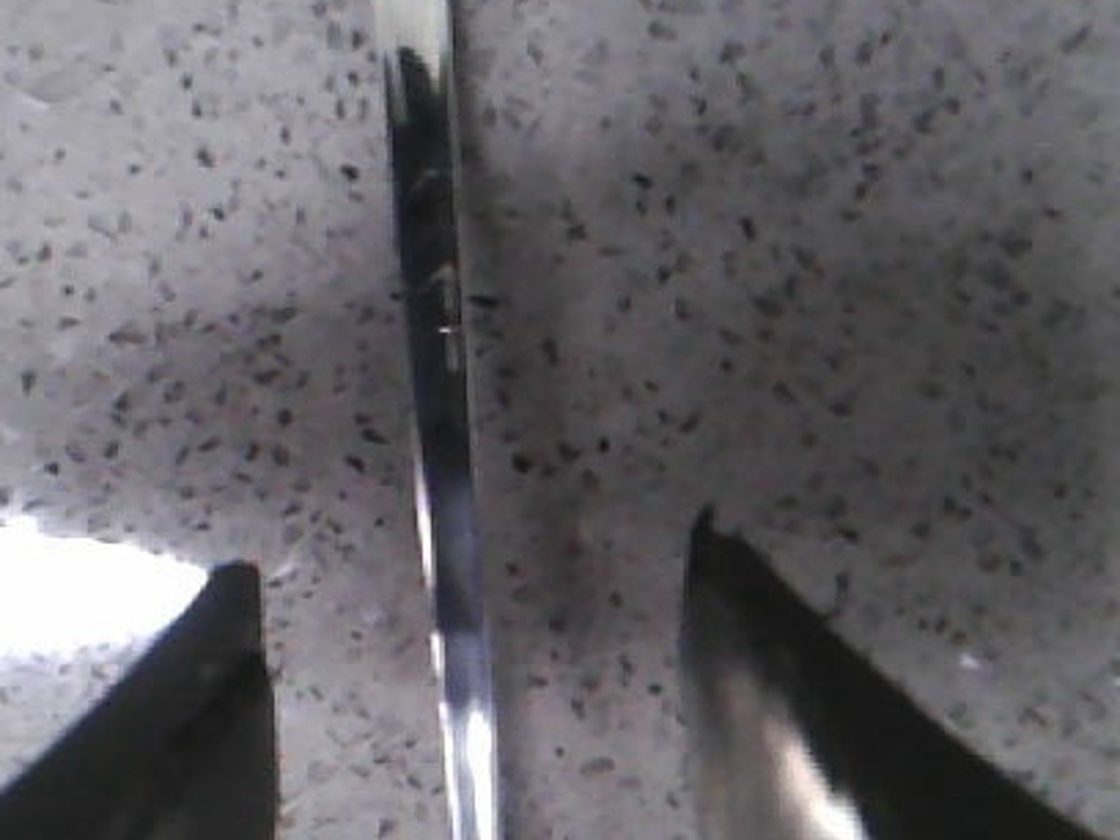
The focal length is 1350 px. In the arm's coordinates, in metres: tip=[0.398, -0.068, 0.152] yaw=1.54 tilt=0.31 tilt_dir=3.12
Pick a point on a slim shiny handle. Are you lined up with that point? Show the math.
Slim shiny handle: pixel (421, 204)
Going straight down, the gripper lands at: (483, 544)
Error right in the picture ≈ -0.006 m
Error up in the picture ≈ 0.039 m
Picture right, in the arm's axes = (cos(yaw), sin(yaw)) = (cos(1.54), sin(1.54)) = (0.031, 1.000)
Picture up, in the arm's axes = (-sin(yaw), cos(yaw)) = (-1.000, 0.031)
Move = error right × picture right + error up × picture up = -0.006 × (0.031, 1.000) + 0.039 × (-1.000, 0.031) = (-0.039, -0.005) m
Target = tip + move = (0.398, -0.068) + (-0.039, -0.005) = (0.359, -0.073) m
Length of the move = √((-0.039)² + (-0.005)²) = 0.039 m
Lined up (within 0.02 m)? 0.039 ≥ 0.02, so no
